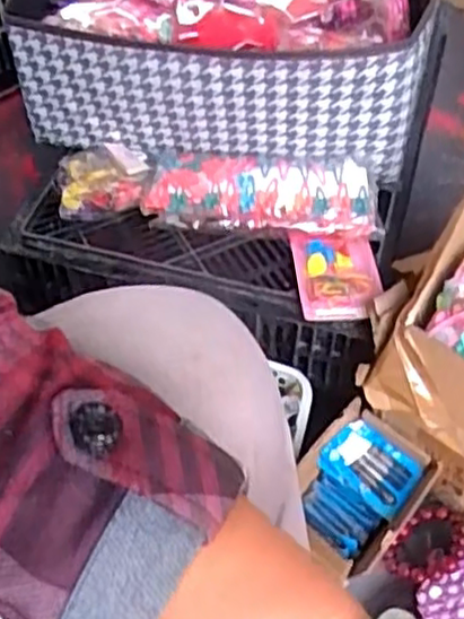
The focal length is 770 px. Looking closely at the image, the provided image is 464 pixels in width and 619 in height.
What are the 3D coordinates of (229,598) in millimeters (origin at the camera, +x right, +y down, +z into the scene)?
(-1, 92, 252)

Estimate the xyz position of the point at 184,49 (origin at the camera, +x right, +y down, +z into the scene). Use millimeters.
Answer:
(-43, -238, 690)

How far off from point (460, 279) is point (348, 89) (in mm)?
201

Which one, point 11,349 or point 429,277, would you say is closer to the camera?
point 11,349

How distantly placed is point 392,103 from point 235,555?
22.00 inches

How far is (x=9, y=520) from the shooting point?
26.2cm

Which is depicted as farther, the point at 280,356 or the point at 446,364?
the point at 280,356

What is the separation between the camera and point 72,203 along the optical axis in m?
0.777

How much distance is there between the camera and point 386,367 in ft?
2.141

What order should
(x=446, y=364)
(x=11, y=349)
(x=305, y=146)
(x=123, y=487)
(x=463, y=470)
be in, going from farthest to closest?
(x=305, y=146) → (x=463, y=470) → (x=446, y=364) → (x=11, y=349) → (x=123, y=487)

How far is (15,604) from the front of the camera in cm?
27.0

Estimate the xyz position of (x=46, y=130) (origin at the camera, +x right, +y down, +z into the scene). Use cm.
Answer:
(-20.8, -20.1, 85.2)

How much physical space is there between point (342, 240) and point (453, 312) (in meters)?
0.166

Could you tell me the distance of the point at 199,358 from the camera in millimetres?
352

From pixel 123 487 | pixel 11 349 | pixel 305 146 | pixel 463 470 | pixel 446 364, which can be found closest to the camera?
pixel 123 487

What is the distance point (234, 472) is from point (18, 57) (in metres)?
0.608

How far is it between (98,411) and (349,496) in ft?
1.612

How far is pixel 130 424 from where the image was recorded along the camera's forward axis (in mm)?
273

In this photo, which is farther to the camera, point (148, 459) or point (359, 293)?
point (359, 293)

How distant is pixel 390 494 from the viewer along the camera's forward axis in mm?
712

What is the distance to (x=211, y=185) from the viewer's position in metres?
0.762

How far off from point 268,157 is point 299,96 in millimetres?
99

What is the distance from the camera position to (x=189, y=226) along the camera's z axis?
2.543ft
